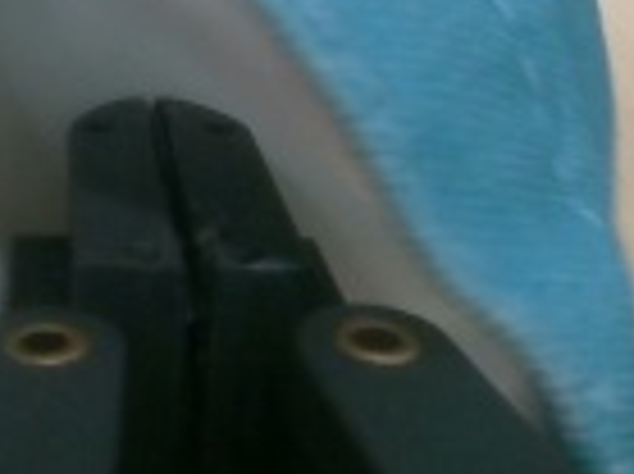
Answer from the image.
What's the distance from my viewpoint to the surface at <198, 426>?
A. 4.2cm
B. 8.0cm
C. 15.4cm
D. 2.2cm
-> B.
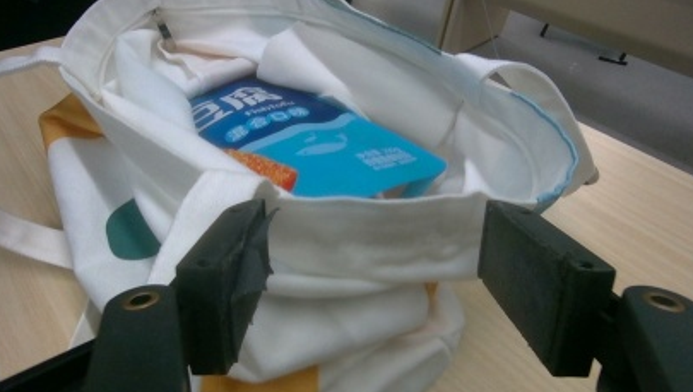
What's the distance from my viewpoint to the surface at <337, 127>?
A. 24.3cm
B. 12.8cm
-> A.
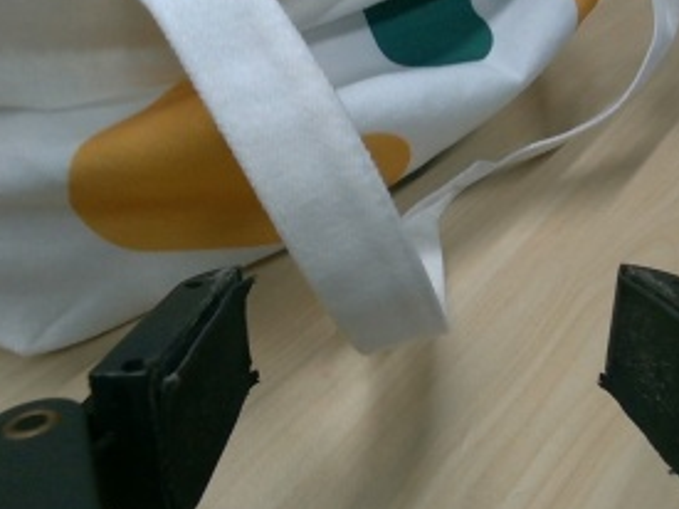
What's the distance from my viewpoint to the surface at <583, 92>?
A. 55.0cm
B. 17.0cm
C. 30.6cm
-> C.
